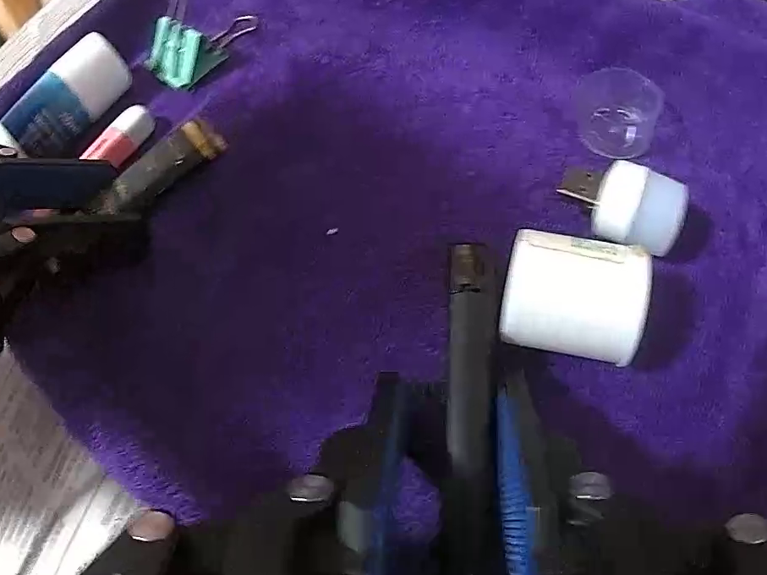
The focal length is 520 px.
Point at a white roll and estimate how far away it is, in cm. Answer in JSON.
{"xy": [577, 296], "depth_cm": 11.1}
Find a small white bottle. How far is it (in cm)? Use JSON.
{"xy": [46, 124], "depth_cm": 16.6}
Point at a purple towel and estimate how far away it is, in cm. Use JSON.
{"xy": [394, 109], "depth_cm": 18.0}
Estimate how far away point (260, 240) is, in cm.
15.5
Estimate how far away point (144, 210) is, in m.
0.164
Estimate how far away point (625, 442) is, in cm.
11.8
